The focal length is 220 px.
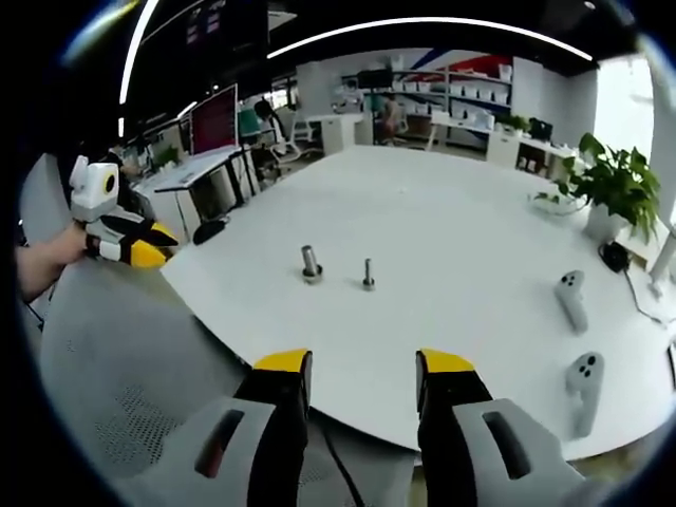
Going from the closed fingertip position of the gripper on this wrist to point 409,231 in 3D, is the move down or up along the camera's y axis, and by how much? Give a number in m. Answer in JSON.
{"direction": "up", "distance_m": 0.104}

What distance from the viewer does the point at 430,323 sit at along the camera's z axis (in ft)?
0.992

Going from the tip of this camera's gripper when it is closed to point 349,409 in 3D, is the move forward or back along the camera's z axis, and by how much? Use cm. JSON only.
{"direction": "forward", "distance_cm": 9.0}

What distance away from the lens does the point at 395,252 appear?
1.418ft

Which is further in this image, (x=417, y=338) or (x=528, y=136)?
(x=528, y=136)

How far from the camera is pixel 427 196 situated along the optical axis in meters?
0.622

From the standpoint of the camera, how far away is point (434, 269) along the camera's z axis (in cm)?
38.8

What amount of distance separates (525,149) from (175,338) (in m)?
4.363

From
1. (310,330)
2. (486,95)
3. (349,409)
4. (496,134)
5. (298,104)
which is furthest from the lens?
(298,104)

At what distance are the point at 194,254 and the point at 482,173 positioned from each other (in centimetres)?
106.9

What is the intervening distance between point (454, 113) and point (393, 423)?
572.2 centimetres

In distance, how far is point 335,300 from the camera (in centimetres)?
35.3

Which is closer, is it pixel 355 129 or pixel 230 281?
pixel 230 281

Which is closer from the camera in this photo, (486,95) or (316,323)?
(316,323)

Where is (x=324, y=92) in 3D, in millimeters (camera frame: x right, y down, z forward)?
(-781, -4379, 4901)

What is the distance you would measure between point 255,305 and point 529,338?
0.456 m

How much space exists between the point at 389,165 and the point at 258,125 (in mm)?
1671

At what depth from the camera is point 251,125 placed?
1764mm

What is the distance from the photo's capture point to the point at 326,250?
0.456 m

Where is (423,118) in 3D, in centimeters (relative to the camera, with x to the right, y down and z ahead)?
(164.1, -319.5, 443.4)

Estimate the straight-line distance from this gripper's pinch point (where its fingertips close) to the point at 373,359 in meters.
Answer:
0.164

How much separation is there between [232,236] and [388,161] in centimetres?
71.6

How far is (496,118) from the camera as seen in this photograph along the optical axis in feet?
7.940

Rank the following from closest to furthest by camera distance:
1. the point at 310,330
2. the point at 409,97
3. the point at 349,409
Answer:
the point at 349,409
the point at 310,330
the point at 409,97

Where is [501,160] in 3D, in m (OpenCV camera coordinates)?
(1.928, -1.227, 2.281)

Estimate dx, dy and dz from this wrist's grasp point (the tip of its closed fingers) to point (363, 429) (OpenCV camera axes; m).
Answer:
(0.000, 0.143, 0.069)

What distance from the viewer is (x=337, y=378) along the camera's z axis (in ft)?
0.822
